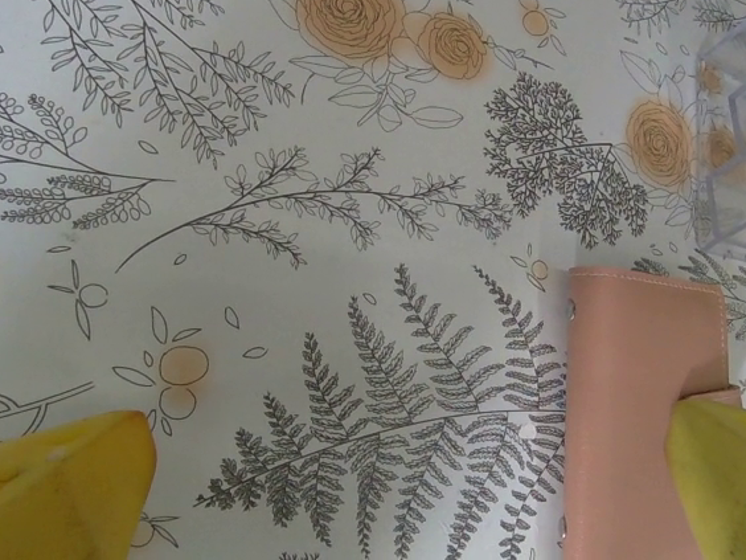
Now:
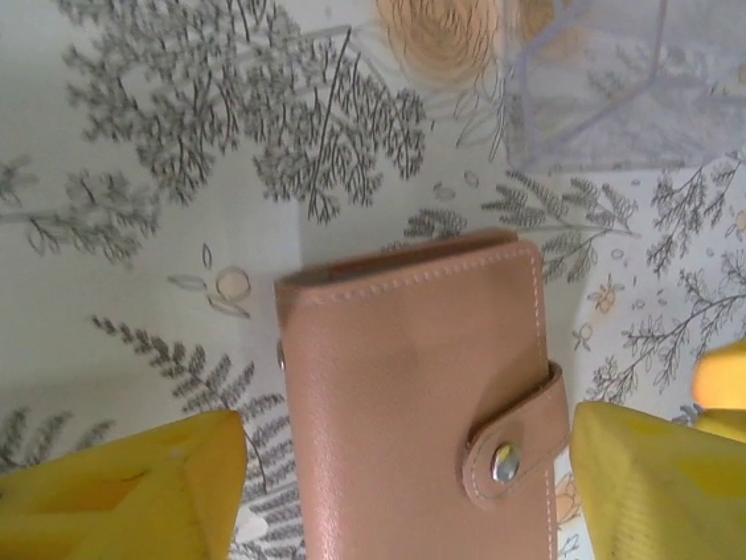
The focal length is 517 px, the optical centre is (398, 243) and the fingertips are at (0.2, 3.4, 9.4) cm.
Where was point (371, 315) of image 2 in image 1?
[631, 292]
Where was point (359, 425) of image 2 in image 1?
[619, 359]
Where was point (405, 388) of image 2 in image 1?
[645, 347]
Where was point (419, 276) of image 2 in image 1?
[655, 281]
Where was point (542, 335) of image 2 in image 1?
[726, 355]
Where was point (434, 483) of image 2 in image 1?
[657, 419]
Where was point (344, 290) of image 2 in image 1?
[619, 273]
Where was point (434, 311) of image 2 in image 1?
[663, 306]
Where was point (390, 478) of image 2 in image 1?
[632, 402]
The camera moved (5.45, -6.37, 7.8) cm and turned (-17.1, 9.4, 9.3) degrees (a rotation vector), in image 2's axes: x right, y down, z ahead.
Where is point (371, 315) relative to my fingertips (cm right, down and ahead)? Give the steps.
Match in image 1: (631, 292)
Lens distortion: small
With the camera's turn undone = (631, 292) rotated by (17.1, -9.4, -9.3) degrees = (532, 107)
Parallax in y = 107 - 315 = -208 px
Pixels from centre = 107 - 243 = -136 px
Depth = (focal length * move down - pixels from centre * move ahead) / parallax = (517 * (-6.37) - (-136) * 7.8) / (-208) = (-3293.29 - (-1060.8)) / (-208) = -2232.49 / (-208) = 10.7 cm
Right of the camera = (x - centre x) * depth / focal length = (371 - 398) * 10.7 / 517 = -0.6 cm
Down from the camera = (y - centre y) * depth / focal length = (315 - 243) * 10.7 / 517 = 1.5 cm
From the fingertips = (right, down, depth) - fingertips = (-0.6, 1.5, 10.7) - (0.2, 3.4, 9.4) = (-0.8, -1.9, 1.3) cm
Between the fingers? no
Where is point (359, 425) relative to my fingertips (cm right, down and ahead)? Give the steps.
Match in image 1: (619, 359)
Lens distortion: small
With the camera's turn undone = (619, 359) rotated by (17.1, -9.4, -9.3) degrees = (525, 173)
Parallax in y = 173 - 425 = -252 px
Pixels from centre = 173 - 243 = -70 px
Depth = (focal length * move down - pixels from centre * move ahead) / parallax = (517 * (-6.37) - (-70) * 7.8) / (-252) = (-3293.29 - (-546)) / (-252) = -2747.29 / (-252) = 10.9 cm
Right of the camera = (x - centre x) * depth / focal length = (359 - 398) * 10.9 / 517 = -0.8 cm
Down from the camera = (y - centre y) * depth / focal length = (425 - 243) * 10.9 / 517 = 3.8 cm
From the fingertips = (right, down, depth) - fingertips = (-0.8, 3.8, 10.9) - (0.2, 3.4, 9.4) = (-1.0, 0.4, 1.5) cm
Between the fingers? maybe
